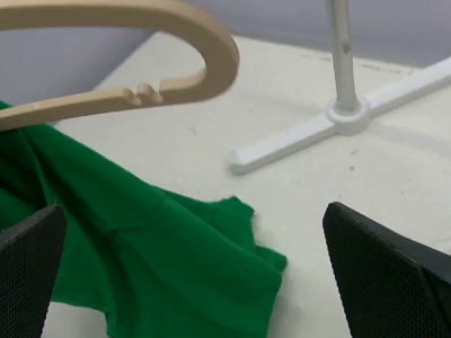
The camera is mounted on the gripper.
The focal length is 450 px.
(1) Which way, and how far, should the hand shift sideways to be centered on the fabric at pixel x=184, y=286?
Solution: Roughly 1.3 cm left.
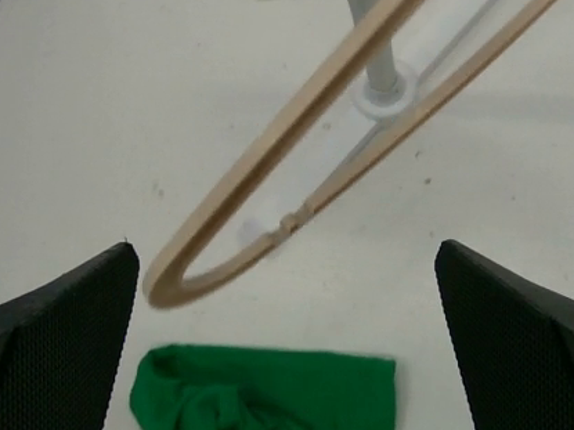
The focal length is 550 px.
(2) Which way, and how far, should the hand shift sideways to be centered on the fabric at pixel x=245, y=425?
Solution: Roughly 3.4 cm left.
